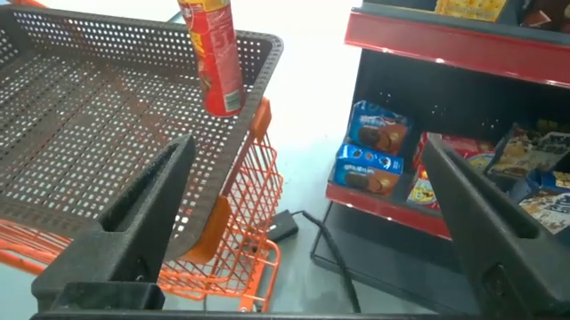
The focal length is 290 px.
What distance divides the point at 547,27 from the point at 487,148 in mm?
352

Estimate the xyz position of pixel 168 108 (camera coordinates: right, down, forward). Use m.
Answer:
(-0.184, -0.087, 0.462)

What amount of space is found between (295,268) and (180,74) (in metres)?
0.767

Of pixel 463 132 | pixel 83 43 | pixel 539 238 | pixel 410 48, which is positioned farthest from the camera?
pixel 463 132

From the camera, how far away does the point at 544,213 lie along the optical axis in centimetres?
54.6

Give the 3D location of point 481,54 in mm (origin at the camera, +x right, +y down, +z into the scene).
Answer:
(235, -131, 347)

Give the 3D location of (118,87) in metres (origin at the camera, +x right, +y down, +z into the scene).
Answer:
(-0.284, -0.130, 0.494)

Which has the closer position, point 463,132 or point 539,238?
point 539,238

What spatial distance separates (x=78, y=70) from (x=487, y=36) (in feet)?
2.079

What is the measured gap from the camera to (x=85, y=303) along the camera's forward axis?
0.204 feet

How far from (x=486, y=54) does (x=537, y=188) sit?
327mm

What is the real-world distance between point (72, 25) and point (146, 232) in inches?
22.87

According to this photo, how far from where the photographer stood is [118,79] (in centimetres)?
50.7

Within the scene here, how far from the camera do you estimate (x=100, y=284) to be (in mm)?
64

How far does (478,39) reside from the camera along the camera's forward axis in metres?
0.339

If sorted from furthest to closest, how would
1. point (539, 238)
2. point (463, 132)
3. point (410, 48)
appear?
point (463, 132)
point (410, 48)
point (539, 238)

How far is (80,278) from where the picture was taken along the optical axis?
67mm

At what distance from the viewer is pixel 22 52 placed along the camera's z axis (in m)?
0.545

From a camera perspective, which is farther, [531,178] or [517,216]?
[531,178]

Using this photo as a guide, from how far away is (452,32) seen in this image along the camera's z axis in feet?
1.127

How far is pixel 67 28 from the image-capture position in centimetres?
50.1

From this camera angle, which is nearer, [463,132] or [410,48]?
[410,48]
